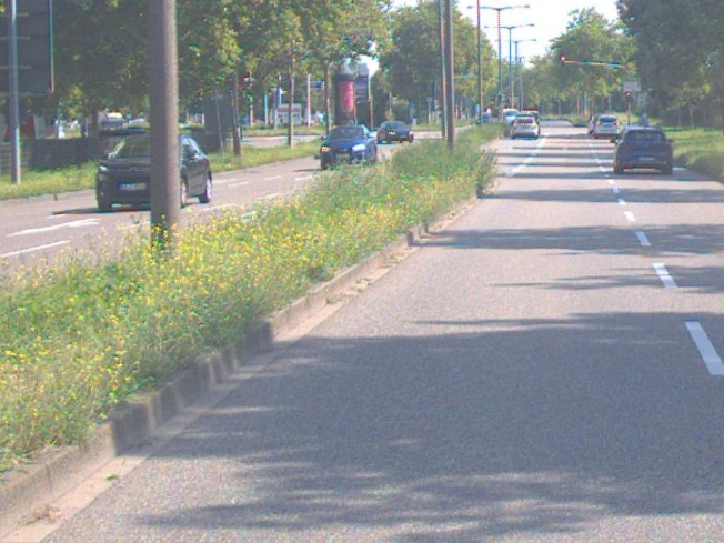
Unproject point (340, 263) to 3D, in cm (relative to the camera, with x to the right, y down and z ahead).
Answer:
(-20, -7, 1697)

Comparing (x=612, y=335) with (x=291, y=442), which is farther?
(x=612, y=335)

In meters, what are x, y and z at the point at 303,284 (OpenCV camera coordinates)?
(-0.43, 0.09, 13.99)

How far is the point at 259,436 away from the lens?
9194mm

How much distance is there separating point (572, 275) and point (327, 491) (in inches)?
412

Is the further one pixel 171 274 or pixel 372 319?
pixel 372 319

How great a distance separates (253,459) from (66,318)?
318cm

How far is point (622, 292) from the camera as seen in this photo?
16.2 metres

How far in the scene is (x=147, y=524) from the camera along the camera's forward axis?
7.22 m

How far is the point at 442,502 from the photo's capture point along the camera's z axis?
7.42 meters

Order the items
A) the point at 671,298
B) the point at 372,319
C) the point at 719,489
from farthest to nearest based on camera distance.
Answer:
the point at 671,298 > the point at 372,319 > the point at 719,489

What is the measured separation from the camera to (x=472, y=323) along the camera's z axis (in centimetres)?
1386

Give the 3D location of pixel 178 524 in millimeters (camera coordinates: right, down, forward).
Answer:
(-692, 923, 7218)

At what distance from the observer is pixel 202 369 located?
34.2 ft

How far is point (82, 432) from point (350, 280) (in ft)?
29.5

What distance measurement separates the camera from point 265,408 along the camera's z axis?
9922mm

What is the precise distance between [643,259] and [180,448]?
12.1m

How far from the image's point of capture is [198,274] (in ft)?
37.1

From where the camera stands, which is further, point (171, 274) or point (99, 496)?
point (171, 274)

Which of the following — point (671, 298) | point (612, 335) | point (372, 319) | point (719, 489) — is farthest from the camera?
point (671, 298)

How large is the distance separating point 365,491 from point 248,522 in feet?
2.31

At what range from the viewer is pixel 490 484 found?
7742 millimetres

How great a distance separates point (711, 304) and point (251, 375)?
534cm
